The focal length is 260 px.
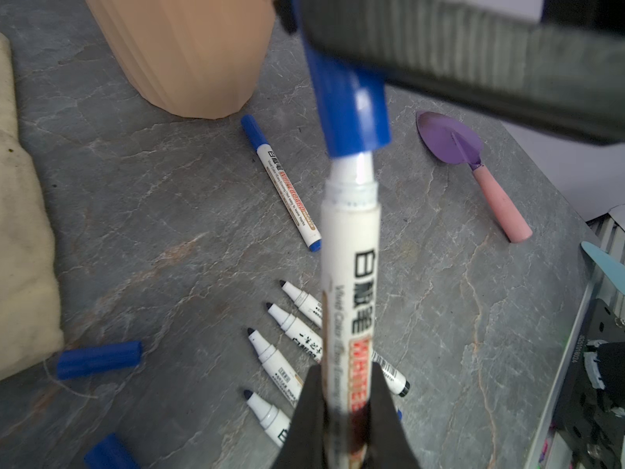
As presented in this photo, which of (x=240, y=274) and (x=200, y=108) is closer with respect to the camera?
(x=240, y=274)

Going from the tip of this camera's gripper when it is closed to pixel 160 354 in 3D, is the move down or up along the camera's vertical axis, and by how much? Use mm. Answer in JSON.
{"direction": "down", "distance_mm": 20}

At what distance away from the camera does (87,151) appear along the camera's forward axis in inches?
8.38

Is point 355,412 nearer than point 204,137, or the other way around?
point 355,412

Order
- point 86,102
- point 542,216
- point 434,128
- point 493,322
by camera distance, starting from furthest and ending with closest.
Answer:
point 542,216
point 434,128
point 493,322
point 86,102

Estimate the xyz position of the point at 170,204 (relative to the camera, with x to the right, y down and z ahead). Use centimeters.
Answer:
(-10.7, -2.1, 21.4)

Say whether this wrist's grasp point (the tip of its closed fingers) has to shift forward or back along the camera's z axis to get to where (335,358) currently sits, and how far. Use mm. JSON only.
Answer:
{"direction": "back", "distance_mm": 30}

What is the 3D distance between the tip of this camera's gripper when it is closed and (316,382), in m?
0.023

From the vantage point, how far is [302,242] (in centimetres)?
23.2

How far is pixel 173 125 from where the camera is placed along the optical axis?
24.1cm

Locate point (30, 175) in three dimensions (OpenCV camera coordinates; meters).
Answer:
(-0.175, -0.035, 0.184)

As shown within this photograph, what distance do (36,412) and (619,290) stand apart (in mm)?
582

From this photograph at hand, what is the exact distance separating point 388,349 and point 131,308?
0.612 feet

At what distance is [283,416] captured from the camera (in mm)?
170

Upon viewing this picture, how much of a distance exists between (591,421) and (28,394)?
0.438 metres

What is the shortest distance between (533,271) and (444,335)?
0.579ft

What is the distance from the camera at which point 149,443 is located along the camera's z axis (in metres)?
0.159

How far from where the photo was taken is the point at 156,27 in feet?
0.556

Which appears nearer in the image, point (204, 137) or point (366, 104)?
point (366, 104)

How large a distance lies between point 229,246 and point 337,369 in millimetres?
166

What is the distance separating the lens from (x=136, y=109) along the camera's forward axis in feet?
0.779

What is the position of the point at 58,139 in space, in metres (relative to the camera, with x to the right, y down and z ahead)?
(-0.182, -0.065, 0.210)

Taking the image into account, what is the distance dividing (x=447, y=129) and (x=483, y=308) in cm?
21.4

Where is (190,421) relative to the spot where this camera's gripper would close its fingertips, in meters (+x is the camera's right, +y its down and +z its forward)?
(-0.080, 0.054, 0.072)

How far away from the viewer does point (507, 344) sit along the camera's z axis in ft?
0.827

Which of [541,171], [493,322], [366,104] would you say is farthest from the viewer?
[541,171]

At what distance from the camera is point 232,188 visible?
0.233m
